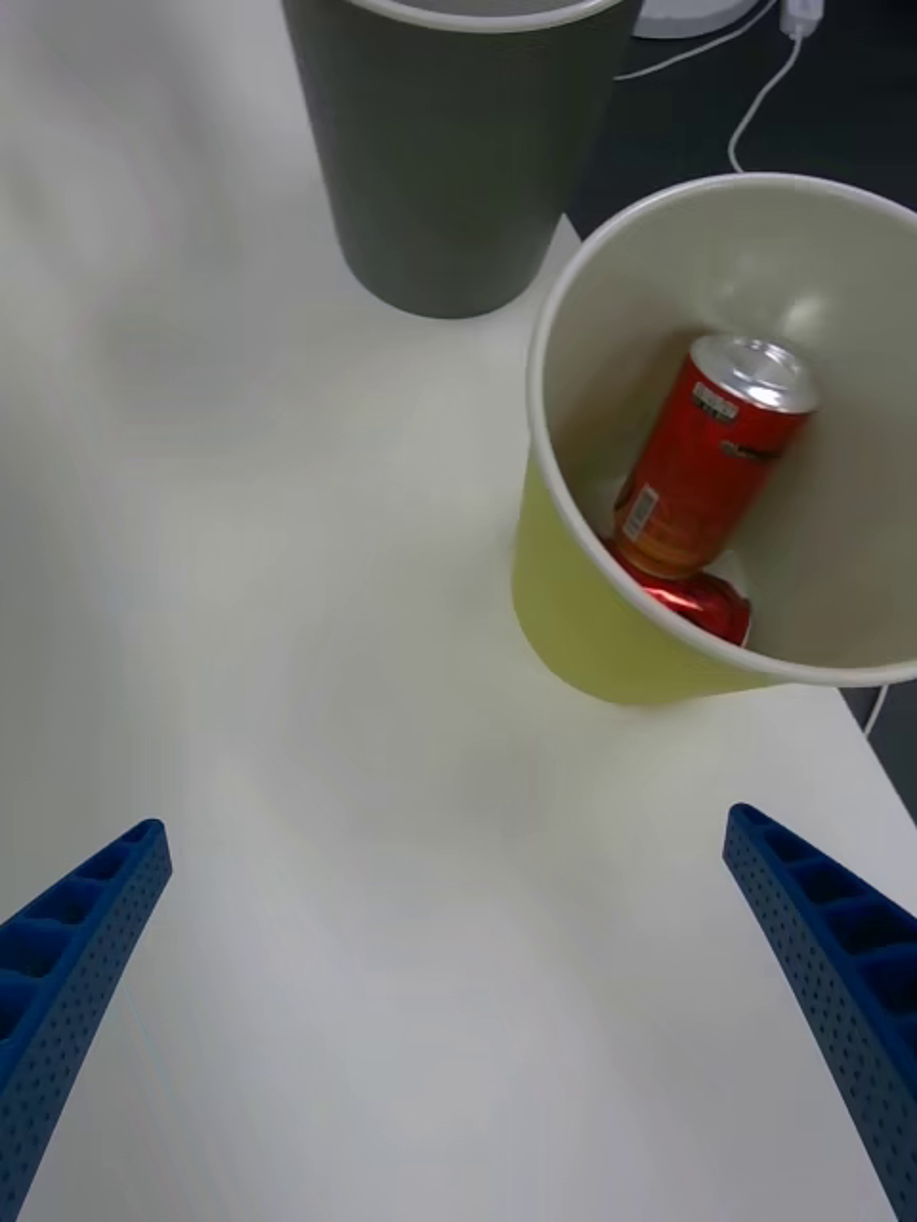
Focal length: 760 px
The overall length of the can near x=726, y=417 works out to 129 millimeters.
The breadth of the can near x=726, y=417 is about 60 millimeters.
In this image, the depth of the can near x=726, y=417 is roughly 351 millimeters.
